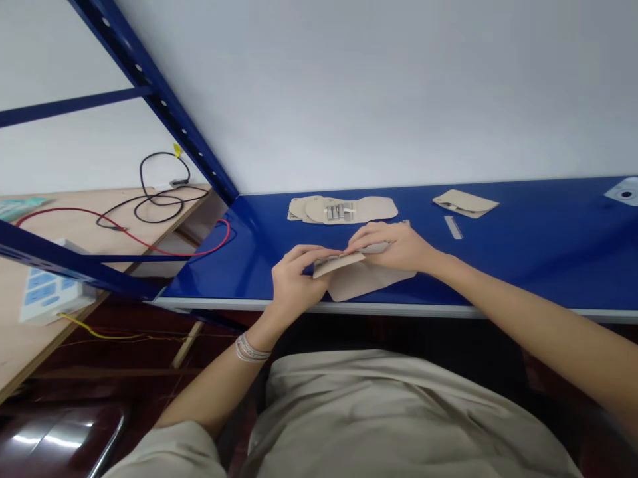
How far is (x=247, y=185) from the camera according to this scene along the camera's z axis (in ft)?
1.86

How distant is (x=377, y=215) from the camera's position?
44.1 centimetres

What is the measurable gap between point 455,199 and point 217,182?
56.0cm

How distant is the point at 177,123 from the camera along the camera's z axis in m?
0.43

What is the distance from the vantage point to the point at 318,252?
280 millimetres

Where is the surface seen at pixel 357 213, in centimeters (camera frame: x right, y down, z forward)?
(8.2, -7.3, 45.2)

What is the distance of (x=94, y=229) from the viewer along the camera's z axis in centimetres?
46.7

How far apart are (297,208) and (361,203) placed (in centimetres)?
14.5

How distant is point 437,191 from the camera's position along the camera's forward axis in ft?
1.54

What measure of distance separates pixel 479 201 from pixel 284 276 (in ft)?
1.43

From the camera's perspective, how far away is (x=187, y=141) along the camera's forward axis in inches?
18.02

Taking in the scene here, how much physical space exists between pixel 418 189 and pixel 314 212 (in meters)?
0.25

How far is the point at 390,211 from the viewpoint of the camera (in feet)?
1.46

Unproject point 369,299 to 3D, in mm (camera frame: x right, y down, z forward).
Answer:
(73, 115, 297)

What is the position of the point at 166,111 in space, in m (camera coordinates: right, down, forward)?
(-0.288, -0.322, 0.411)

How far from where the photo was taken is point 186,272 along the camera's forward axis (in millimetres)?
433
